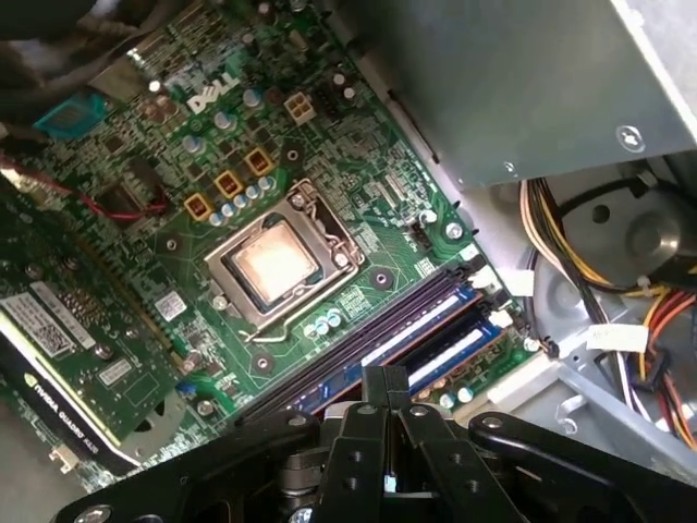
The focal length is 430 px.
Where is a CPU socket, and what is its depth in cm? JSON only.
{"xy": [279, 266], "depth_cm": 21.1}
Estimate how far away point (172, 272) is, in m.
0.22
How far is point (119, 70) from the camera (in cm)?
19.9
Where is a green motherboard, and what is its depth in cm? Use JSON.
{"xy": [247, 207], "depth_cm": 21.1}
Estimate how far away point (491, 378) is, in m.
0.23
